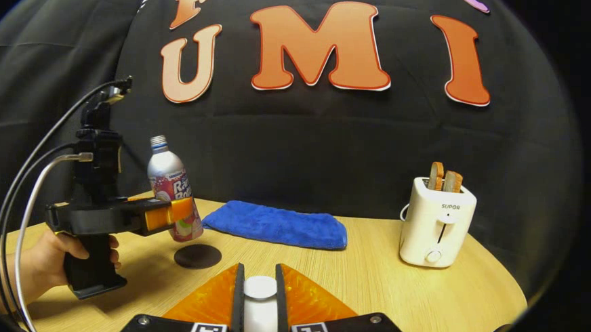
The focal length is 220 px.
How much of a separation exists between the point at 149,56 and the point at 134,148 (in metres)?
0.469

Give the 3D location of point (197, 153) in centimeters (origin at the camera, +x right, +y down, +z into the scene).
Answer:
(-30.8, -4.7, 62.9)

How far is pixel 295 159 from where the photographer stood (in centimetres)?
54.5

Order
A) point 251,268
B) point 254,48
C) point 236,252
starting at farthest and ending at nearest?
point 254,48
point 236,252
point 251,268

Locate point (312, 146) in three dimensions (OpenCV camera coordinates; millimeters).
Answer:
(42, -53, 526)

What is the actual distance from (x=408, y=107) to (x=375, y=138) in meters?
0.119

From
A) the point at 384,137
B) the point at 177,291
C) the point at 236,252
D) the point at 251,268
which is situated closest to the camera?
the point at 177,291

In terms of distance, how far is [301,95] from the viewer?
505 millimetres

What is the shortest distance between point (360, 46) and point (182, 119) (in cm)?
59.0

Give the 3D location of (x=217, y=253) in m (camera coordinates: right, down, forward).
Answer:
(-0.137, 0.183, 0.346)

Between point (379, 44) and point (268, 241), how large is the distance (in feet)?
1.855

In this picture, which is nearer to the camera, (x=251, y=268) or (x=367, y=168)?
(x=251, y=268)

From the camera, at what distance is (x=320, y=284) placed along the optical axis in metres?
0.281

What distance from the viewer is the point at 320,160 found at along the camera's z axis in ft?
1.736

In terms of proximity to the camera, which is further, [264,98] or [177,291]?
[264,98]

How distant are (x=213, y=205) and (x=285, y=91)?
42.1 cm

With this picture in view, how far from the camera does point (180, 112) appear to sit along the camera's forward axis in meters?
0.627

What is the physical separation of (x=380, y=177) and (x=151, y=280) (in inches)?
20.70

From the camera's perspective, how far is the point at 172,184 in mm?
241

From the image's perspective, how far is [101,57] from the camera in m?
0.578

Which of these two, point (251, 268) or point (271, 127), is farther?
point (271, 127)

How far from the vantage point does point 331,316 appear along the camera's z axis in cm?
8.0

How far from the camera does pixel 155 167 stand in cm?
23.4
